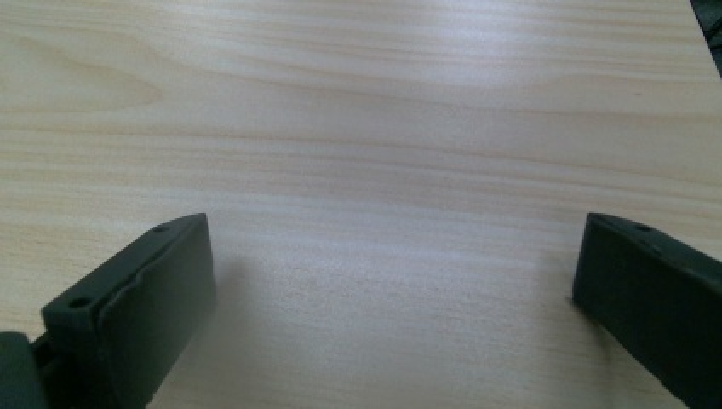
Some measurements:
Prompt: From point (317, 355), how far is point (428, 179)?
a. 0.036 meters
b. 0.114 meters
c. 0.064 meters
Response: c

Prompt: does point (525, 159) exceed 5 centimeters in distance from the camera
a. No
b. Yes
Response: b

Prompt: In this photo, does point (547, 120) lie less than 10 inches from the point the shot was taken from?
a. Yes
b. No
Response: a

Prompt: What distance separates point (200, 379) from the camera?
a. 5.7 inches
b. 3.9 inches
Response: b

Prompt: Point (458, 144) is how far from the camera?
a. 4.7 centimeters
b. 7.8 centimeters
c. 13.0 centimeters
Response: c

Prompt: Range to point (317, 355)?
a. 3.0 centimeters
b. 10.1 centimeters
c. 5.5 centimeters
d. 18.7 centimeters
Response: b

